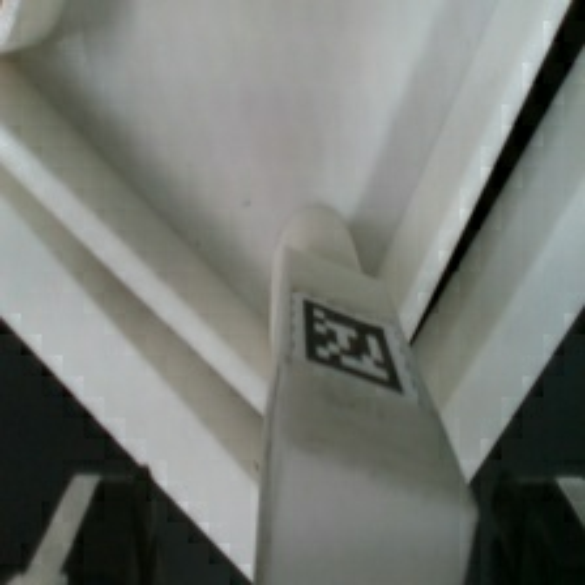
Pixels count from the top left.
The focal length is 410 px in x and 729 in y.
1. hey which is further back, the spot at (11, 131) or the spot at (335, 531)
the spot at (11, 131)
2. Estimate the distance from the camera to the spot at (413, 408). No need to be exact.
3 inches
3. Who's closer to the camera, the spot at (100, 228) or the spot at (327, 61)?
the spot at (100, 228)
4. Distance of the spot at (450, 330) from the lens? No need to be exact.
6 inches
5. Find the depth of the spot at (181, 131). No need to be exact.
6 inches
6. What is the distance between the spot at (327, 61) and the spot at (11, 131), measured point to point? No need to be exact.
4 inches
